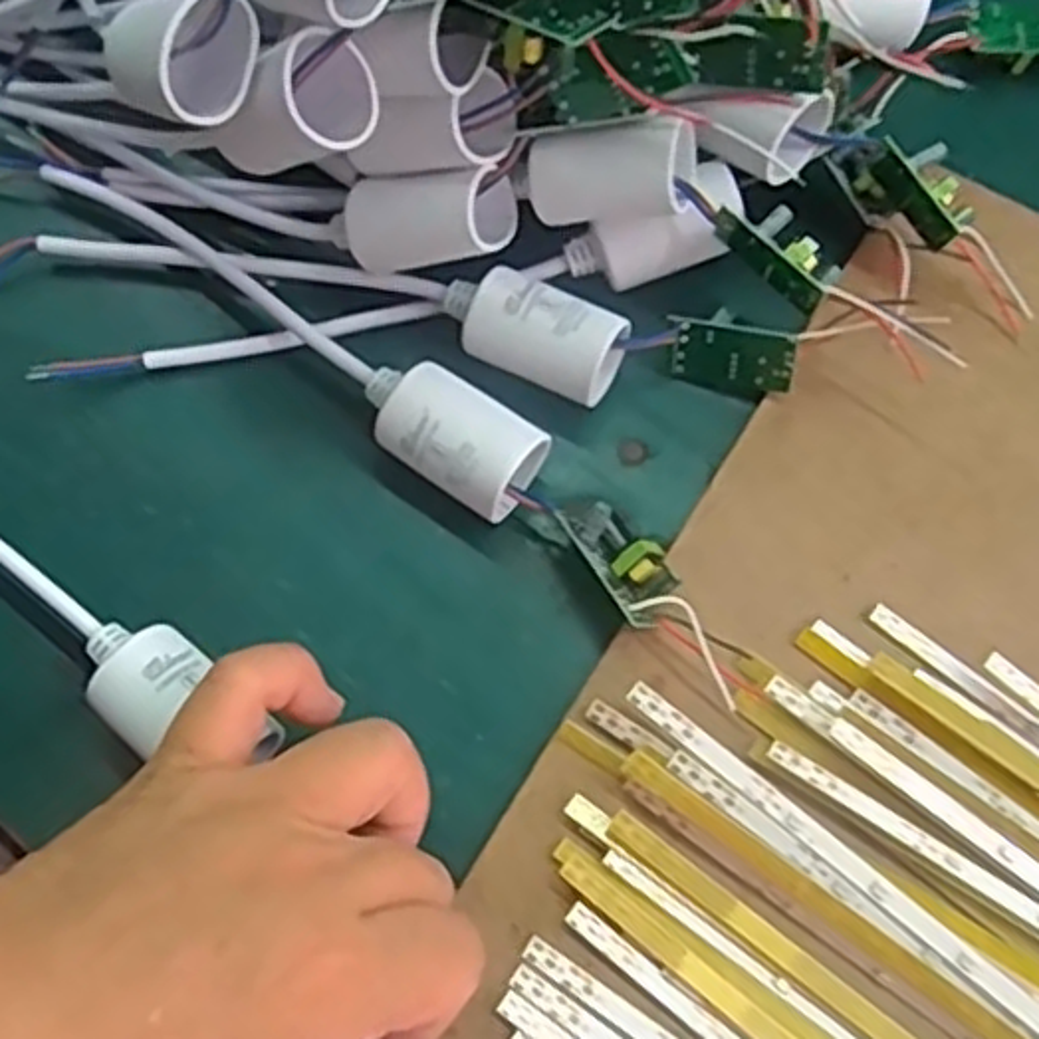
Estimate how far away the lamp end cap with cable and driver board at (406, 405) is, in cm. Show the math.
Edge pixels: (39, 164), (725, 684)
Real span ≈ 24.8 cm
Apparent span = √((725 - 39)² + (684 - 164)²) = 861 px
Focal length ≈ 1110 px
Depth = focal length × real span / apparent span = 1110 × 24.8 / 861 = 32.0 cm
